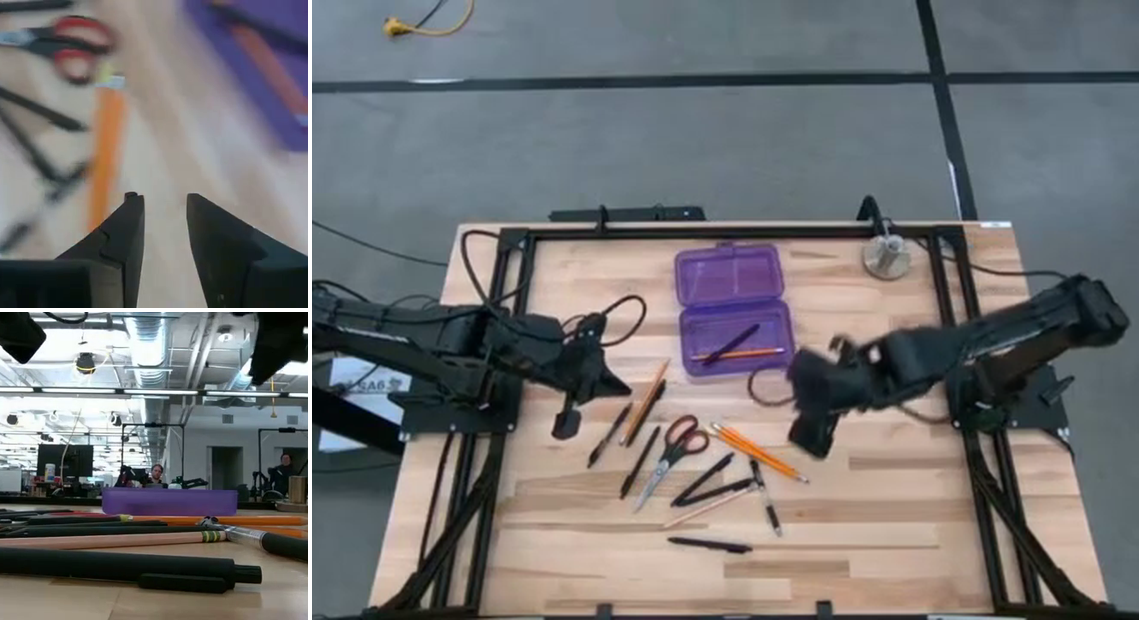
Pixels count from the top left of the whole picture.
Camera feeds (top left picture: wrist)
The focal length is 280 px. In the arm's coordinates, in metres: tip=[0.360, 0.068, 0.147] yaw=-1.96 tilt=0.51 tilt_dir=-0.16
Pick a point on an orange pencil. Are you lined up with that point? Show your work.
Orange pencil: at (108, 154)
Where the gripper would land: (172, 198)
Error right in the image ~ -0.063 m
Error up in the image ~ 0.043 m
Image right, in the arm's axes = (cos(yaw), sin(yaw)) = (cos(-1.96), sin(-1.96)) = (-0.379, -0.925)
Image up, in the arm's axes = (-sin(yaw), cos(yaw)) = (0.925, -0.379)
Move = error right * image right + error up * image up = -0.063 * (-0.379, -0.925) + 0.043 * (0.925, -0.379) = (0.064, 0.042) m
Goal = tip + move = (0.360, 0.068) + (0.064, 0.042) = (0.424, 0.110) m
Distance to move = sqrt(0.064**2 + 0.042**2) = 0.077 m
Lined up (within 0.02 m)? 0.077 >= 0.02, so no
